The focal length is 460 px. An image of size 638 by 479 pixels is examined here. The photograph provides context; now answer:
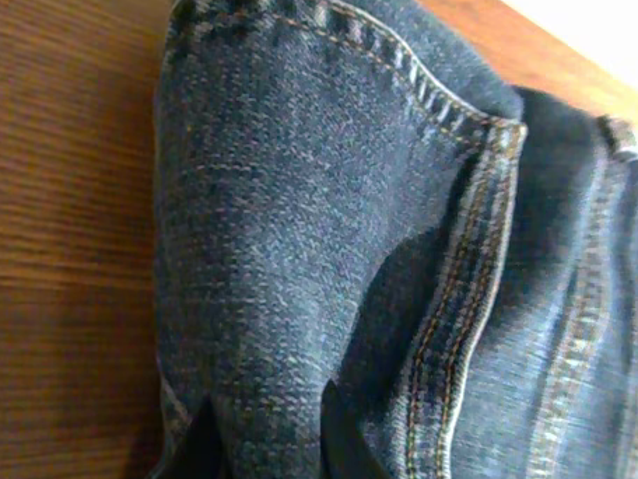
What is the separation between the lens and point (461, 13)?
0.705 ft

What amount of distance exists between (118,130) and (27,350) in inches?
2.36

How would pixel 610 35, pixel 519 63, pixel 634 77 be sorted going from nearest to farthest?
pixel 519 63 → pixel 610 35 → pixel 634 77

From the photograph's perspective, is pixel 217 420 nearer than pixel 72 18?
Yes

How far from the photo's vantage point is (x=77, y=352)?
0.352 ft

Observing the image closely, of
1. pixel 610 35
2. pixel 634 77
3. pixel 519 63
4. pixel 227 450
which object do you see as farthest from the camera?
pixel 634 77

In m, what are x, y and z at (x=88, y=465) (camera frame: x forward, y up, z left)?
(0.107, -0.056, 0.057)

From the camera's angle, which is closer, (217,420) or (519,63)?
(217,420)

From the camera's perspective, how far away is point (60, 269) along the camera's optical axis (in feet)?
0.349

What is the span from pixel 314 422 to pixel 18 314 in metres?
0.075

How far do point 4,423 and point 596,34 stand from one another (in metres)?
0.335

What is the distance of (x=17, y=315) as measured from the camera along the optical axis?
100 millimetres

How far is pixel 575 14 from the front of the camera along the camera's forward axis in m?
0.258

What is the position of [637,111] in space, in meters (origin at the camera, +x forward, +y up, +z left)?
(0.330, 0.087, -0.216)

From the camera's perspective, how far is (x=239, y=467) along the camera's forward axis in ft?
0.231

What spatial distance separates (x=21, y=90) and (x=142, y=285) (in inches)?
2.22

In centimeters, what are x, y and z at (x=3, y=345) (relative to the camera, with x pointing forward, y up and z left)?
(9.8, -2.4, 7.3)

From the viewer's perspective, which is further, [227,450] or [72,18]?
[72,18]

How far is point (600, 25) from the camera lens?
273 mm

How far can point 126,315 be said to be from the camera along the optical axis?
0.378 feet

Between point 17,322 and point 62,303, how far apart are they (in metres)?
0.011

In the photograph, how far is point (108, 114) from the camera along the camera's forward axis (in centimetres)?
11.6
